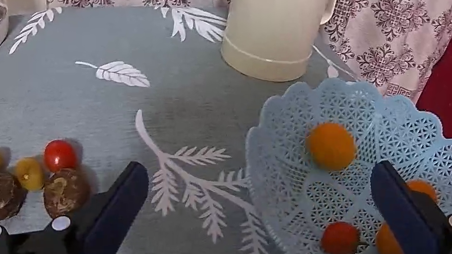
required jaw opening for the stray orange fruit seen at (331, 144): 1.6 inches
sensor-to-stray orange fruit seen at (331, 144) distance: 9.0 inches
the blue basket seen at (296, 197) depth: 8.3 inches
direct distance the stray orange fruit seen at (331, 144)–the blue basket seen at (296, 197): 2.1 inches
